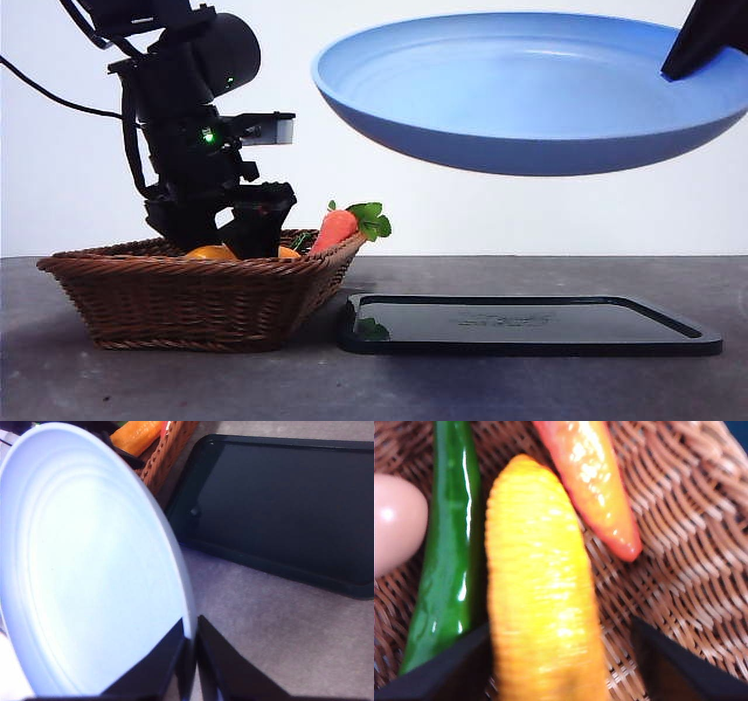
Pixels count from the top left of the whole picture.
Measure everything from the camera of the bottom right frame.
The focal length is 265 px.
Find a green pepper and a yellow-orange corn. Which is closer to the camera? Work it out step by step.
Green pepper: pixel (447, 550), depth ≈ 11.9 cm
Yellow-orange corn: pixel (540, 596), depth ≈ 9.9 cm
Compare the depths: 9.9 < 11.9
Answer: yellow-orange corn
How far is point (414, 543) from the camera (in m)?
0.127
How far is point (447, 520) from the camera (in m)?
0.120
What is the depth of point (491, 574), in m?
0.107
